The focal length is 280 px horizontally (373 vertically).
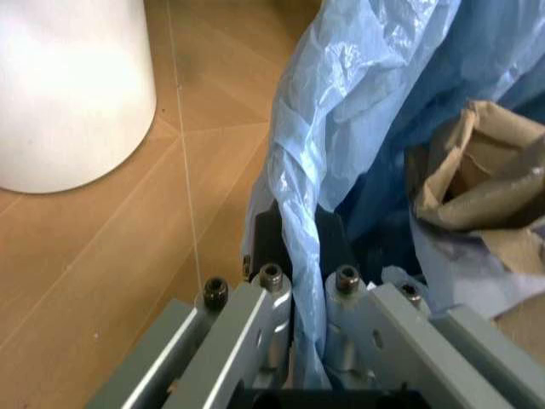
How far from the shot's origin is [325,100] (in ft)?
0.34

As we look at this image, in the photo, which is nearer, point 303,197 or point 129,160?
point 303,197

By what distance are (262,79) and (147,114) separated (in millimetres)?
281

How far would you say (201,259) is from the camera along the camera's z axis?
453 millimetres

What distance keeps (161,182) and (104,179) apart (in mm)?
97

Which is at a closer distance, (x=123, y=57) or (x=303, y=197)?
(x=303, y=197)

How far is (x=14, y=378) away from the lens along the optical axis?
0.34 metres

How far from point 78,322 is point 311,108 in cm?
42.8

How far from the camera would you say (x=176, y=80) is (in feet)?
2.02

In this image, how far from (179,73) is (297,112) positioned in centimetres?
60.3

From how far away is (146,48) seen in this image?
46.7cm

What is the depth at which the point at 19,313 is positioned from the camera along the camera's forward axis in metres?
0.37

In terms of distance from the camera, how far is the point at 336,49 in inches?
4.09

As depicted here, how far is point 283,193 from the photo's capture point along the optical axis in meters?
0.10

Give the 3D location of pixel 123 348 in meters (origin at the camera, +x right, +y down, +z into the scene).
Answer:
(-0.208, 0.149, 0.380)

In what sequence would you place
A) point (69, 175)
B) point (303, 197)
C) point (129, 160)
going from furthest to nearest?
point (129, 160) → point (69, 175) → point (303, 197)

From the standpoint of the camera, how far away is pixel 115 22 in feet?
1.21

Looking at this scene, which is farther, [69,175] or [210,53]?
[210,53]

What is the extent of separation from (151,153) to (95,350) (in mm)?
270

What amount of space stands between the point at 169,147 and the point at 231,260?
0.22 meters

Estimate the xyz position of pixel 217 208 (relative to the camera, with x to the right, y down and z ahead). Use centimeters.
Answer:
(-9.8, 0.1, 49.8)

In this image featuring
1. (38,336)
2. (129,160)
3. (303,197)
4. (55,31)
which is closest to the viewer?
(303,197)

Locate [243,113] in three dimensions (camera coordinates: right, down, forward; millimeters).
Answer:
(-62, -156, 608)
